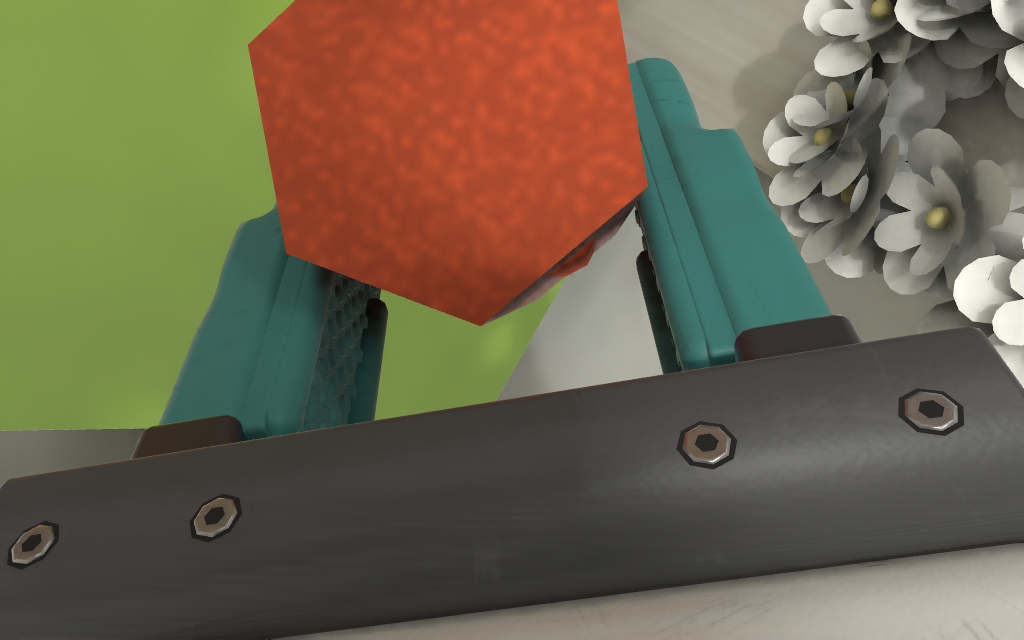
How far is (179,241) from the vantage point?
11.34 inches

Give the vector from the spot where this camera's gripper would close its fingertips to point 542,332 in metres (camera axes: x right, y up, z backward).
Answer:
(0.027, -0.042, -0.427)

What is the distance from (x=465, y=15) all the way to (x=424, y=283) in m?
0.03

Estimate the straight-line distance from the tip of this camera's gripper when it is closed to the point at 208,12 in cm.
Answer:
15.1

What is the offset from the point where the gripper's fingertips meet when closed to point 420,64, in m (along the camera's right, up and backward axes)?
(-0.008, -0.001, 0.056)

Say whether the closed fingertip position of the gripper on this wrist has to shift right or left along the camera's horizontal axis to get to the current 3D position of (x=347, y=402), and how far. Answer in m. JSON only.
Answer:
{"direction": "left", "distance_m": 0.022}

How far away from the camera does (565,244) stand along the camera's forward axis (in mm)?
93

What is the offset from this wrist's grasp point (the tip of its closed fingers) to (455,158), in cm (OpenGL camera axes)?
(-0.3, -1.2, 5.6)

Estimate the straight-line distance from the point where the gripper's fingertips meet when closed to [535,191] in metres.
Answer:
0.06

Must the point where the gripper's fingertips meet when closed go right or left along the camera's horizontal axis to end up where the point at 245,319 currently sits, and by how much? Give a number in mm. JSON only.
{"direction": "left", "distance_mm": 33}

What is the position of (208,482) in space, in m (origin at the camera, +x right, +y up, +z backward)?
(-0.028, -0.015, -0.070)

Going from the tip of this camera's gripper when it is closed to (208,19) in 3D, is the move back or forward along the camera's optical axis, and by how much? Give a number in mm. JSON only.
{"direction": "forward", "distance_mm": 97}

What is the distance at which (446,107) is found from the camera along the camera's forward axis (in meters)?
0.09

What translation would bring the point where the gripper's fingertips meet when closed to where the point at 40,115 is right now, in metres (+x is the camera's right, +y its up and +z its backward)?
(-0.146, 0.032, -0.088)

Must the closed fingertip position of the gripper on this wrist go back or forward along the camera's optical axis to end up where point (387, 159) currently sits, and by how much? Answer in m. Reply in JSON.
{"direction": "back", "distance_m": 0.055}

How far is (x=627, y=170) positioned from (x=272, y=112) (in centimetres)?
4.6

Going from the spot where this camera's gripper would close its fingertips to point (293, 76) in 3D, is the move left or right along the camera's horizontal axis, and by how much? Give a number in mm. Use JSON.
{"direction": "left", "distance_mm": 24}

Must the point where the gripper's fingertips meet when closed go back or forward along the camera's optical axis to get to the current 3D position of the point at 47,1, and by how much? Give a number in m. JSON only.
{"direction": "forward", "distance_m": 0.071}

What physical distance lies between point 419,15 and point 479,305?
3.7 cm

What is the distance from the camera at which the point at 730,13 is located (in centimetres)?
39.7
